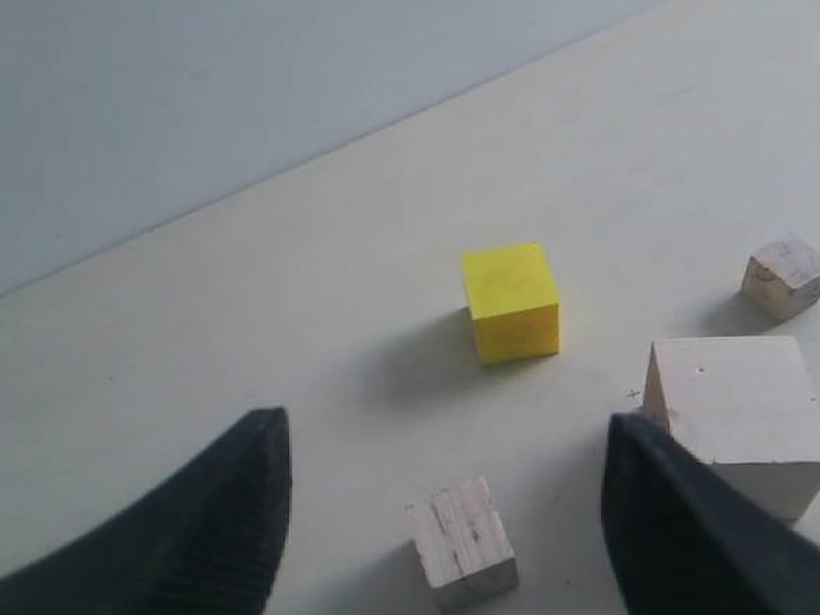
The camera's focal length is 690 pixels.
**Question:** If the robot picked up the yellow cube at (510, 287), which horizontal direction would it need to carry it to reach the smallest cube at (788, 274)?
**Answer:** right

**Question:** Could you check whether the gripper is right or left of the large block at (735, 399) in this image?
**Answer:** left

**Question:** vertically in the picture, does the large block at (735, 399) go down or up to reach the yellow cube at (510, 287)?
**Answer:** up

**Question:** To reach the smallest cube at (788, 274) in this image, which way should the large block at (735, 399) go vertically?
**Answer:** up

